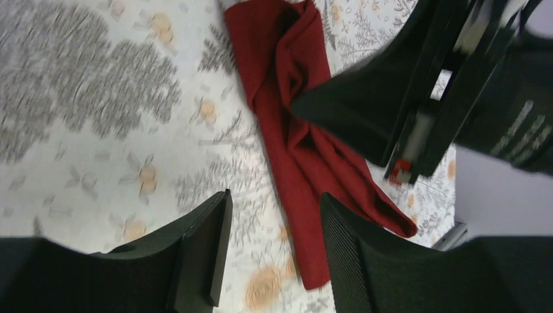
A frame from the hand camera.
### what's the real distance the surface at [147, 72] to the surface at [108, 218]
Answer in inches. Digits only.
3.6

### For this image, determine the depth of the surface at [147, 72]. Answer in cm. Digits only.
17.3

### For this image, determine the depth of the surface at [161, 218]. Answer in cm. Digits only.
18.6

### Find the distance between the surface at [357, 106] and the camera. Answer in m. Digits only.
0.172

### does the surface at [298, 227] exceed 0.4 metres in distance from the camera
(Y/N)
N

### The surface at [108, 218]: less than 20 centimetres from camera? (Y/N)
Y

